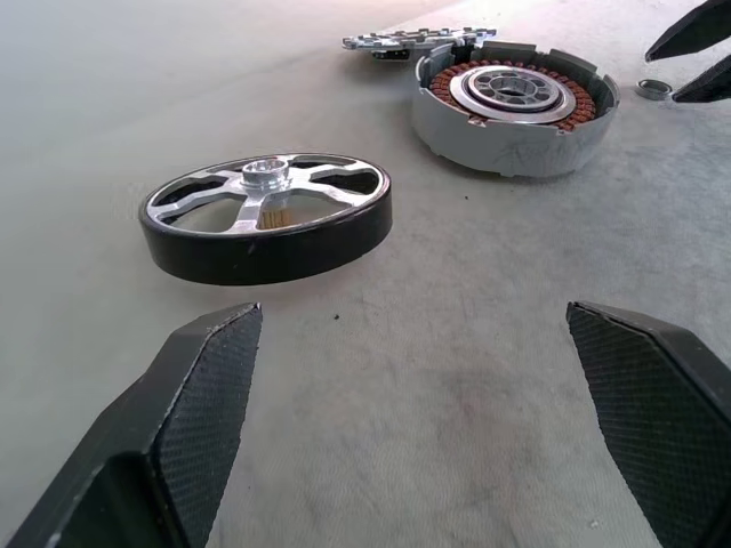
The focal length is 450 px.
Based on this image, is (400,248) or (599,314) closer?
(599,314)

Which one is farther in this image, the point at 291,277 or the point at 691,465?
the point at 291,277

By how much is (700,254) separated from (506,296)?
0.085 meters

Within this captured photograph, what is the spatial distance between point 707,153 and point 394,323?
19.5 centimetres

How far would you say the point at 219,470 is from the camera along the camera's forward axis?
0.248 ft

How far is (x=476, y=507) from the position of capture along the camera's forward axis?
108 millimetres

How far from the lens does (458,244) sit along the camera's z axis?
0.175 meters

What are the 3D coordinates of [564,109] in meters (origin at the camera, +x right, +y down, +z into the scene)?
(0.095, -0.080, 0.213)

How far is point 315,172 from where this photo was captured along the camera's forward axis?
167mm

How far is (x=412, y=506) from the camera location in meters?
0.108

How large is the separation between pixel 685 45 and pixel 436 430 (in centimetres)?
27.5

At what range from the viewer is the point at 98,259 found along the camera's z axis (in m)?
0.165

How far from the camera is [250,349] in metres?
0.095

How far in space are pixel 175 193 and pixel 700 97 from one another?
277 mm

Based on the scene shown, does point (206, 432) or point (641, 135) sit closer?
point (206, 432)

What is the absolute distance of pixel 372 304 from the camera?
0.500ft

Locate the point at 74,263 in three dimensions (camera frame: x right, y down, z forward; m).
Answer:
(-0.107, -0.005, 0.164)

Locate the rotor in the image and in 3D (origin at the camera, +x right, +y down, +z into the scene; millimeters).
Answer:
(268, 216), at (-33, -21, 154)
